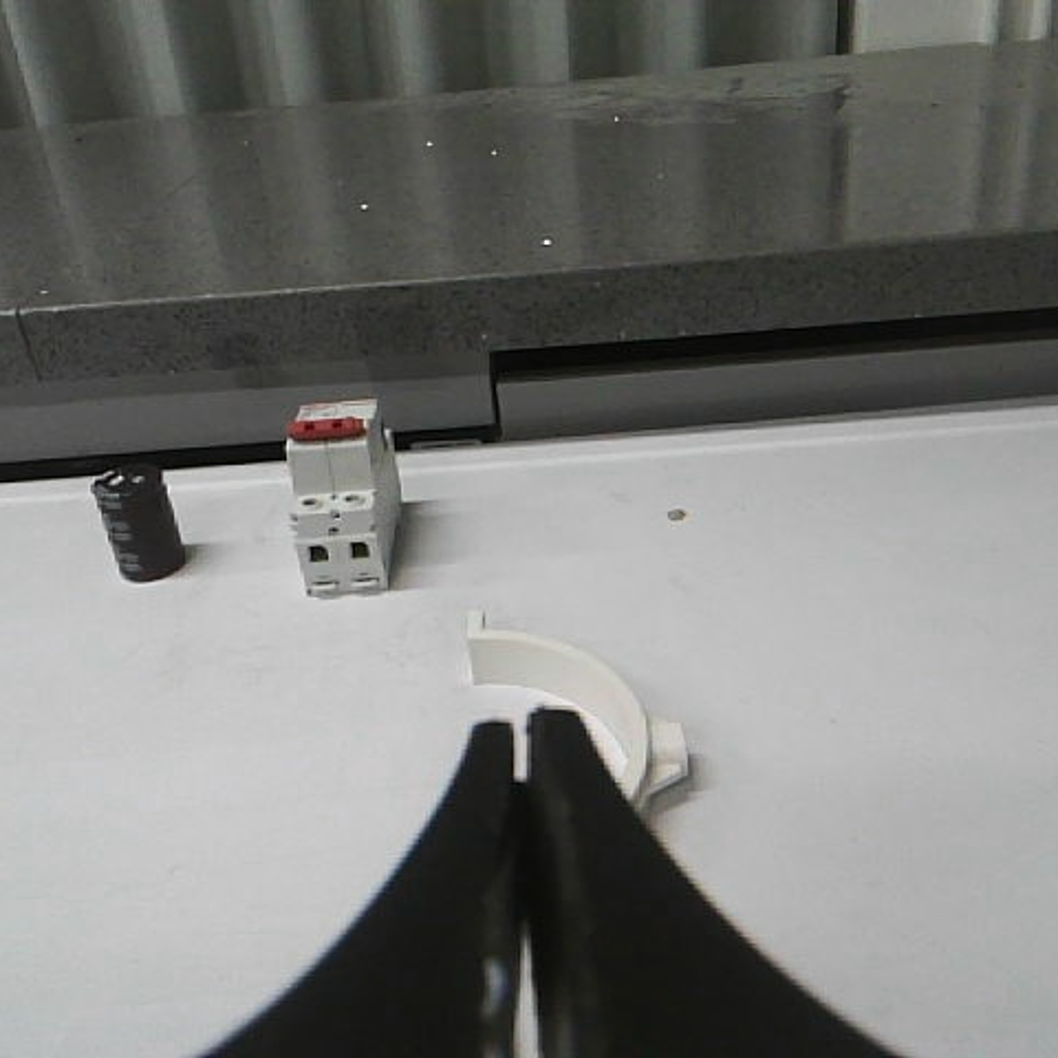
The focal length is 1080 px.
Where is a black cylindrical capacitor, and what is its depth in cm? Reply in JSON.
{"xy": [139, 523], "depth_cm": 48.2}
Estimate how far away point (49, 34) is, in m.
1.046
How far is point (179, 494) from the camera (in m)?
0.567
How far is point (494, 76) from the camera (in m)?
1.088
